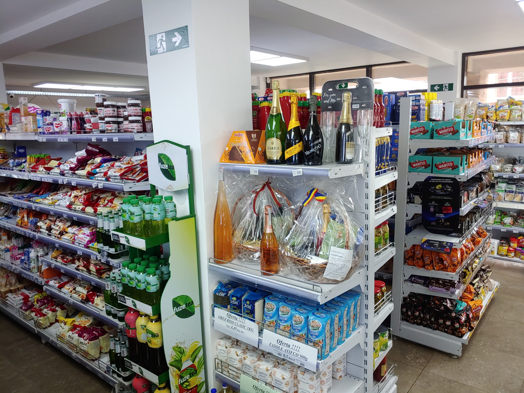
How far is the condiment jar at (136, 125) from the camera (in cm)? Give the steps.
Endpoints: (135, 116), (135, 132)
Actual span ≈ 10.2 cm
Span in pixels = 132 − 116 = 16 px
Focal length ≈ 380 px
Distance from the camera = focal length × actual span ÷ span in pixels = 380 × 10.2 ÷ 16 = 242.2 cm
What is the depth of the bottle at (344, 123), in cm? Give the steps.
Endpoints: (346, 91), (344, 163)
Actual span ≈ 32.9 cm
Span in pixels = √((346 − 344)² + (163 − 91)²) = 72 px
Distance from the camera = focal length × actual span ÷ span in pixels = 380 × 32.9 ÷ 72 = 173.6 cm
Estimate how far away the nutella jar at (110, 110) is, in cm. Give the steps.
Endpoints: (110, 101), (110, 117)
Actual span ≈ 10.7 cm
Span in pixels = 117 − 101 = 16 px
Distance from the camera = focal length × actual span ÷ span in pixels = 380 × 10.7 ÷ 16 = 254.1 cm
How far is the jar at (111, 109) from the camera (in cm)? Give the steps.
Endpoints: (110, 101), (110, 117)
Actual span ≈ 10.8 cm
Span in pixels = 117 − 101 = 16 px
Distance from the camera = focal length × actual span ÷ span in pixels = 380 × 10.8 ÷ 16 = 256.5 cm
